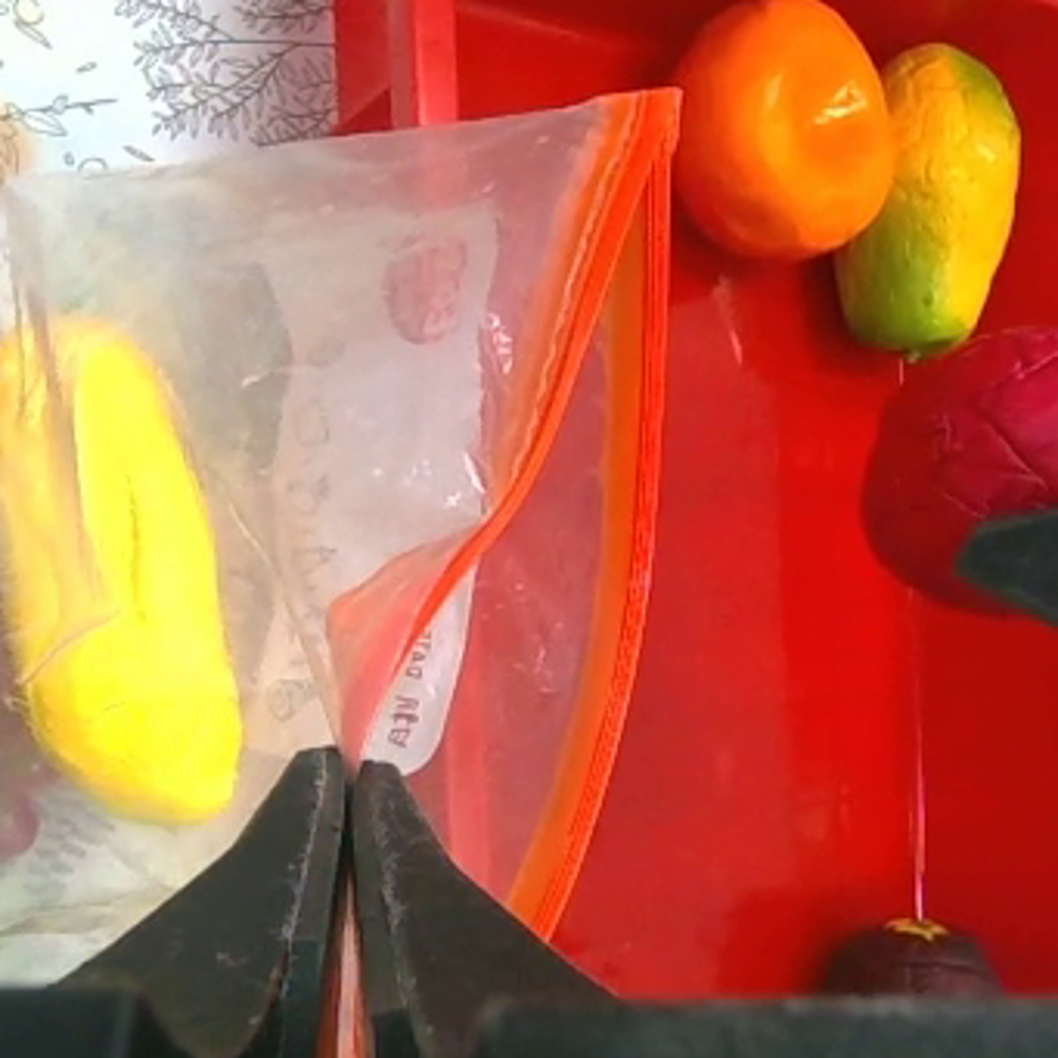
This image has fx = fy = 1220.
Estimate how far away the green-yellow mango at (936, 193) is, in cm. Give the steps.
Real size ≈ 10.4 cm
Edges: (894, 351), (973, 58)
Size in the image = √((973 - 894)² + (351 - 58)²) = 303 px
Depth = focal length · real size / size in the image = 1220 · 10.4 / 303 = 41.9 cm
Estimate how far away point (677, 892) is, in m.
0.434
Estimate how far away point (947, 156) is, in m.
0.417
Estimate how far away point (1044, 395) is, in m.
0.250
